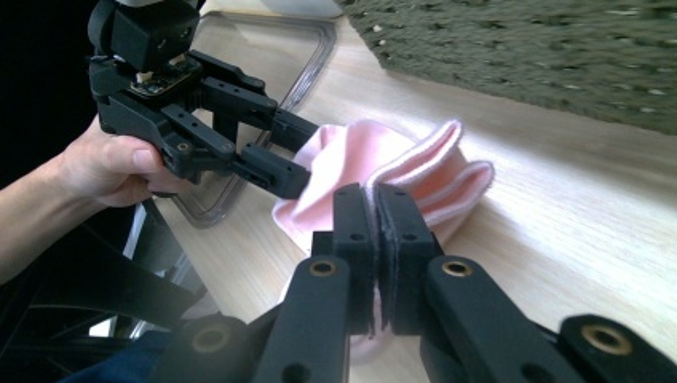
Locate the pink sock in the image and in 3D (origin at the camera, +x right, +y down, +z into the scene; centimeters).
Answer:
[415, 163], at (3.0, -1.0, 13.2)

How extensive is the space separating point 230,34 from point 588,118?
0.378 m

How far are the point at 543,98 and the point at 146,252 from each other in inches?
63.46

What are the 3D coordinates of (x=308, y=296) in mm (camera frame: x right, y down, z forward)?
(-5, 19, 62)

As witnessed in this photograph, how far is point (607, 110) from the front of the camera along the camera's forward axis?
0.452ft

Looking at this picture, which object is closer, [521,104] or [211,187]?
[521,104]

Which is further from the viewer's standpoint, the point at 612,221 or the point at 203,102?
the point at 203,102

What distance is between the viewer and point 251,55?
35.4 centimetres

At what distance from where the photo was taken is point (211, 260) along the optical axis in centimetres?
26.3

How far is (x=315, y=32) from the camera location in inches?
11.76

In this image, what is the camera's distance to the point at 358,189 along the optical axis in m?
0.115

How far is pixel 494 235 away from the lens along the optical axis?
0.153 metres

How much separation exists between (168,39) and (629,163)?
23.3 cm

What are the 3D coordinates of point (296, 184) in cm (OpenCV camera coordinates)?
(-2.3, -0.3, 18.8)

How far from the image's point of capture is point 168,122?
187mm

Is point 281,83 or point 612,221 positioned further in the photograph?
point 281,83

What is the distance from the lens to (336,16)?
28.8cm

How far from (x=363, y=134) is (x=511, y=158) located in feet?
0.235
